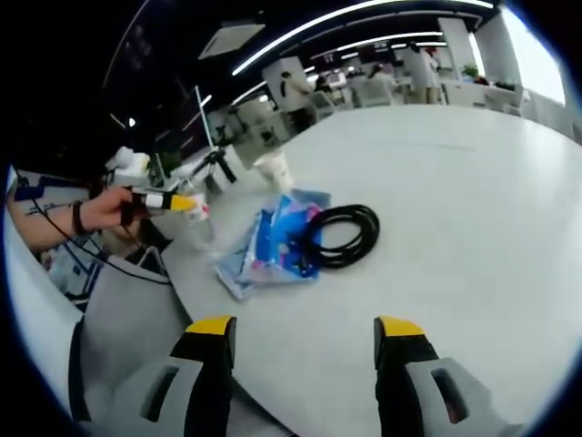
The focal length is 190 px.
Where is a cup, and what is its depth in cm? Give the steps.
Location: (271, 164)
Opposite edges: (267, 180), (287, 163)
Size in the image = sqrt((287 - 267)^2 + (180 - 163)^2) = 26 px
Real size ≈ 5.9 cm
Distance from the camera = focal length * real size / size in the image = 190 * 5.9 / 26 = 43.1 cm
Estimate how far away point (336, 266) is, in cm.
22.0
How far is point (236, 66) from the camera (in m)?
3.224
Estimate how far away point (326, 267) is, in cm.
22.8
